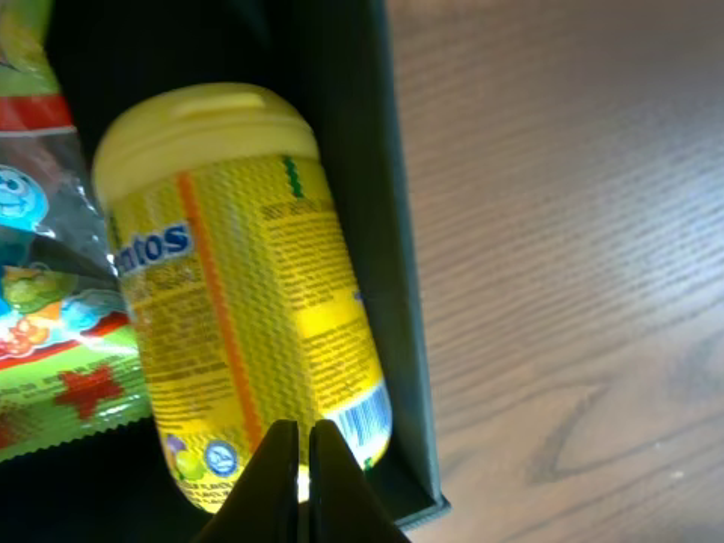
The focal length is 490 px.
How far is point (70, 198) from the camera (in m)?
0.138
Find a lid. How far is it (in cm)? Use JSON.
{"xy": [201, 125], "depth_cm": 9.6}
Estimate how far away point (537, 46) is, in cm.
18.0
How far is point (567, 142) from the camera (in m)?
0.195
